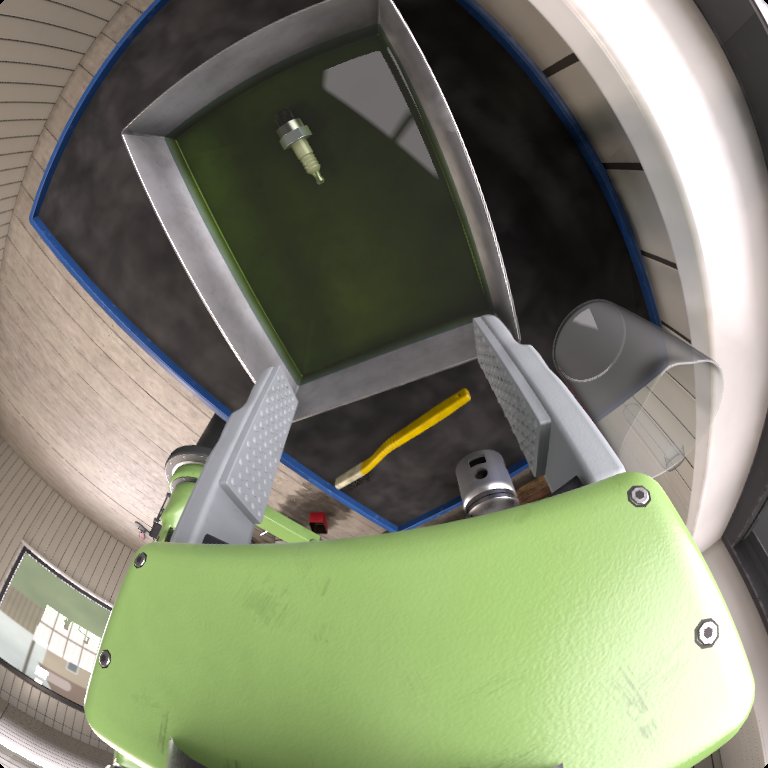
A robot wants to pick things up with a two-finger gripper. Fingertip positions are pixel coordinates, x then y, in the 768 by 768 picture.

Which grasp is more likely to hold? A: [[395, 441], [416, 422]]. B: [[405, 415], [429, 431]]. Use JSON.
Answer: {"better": "B", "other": "too_narrow"}

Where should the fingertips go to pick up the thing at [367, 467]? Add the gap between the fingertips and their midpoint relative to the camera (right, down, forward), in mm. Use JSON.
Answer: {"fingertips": [[382, 432], [402, 446]], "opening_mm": 31, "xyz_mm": [10, 62, 359]}

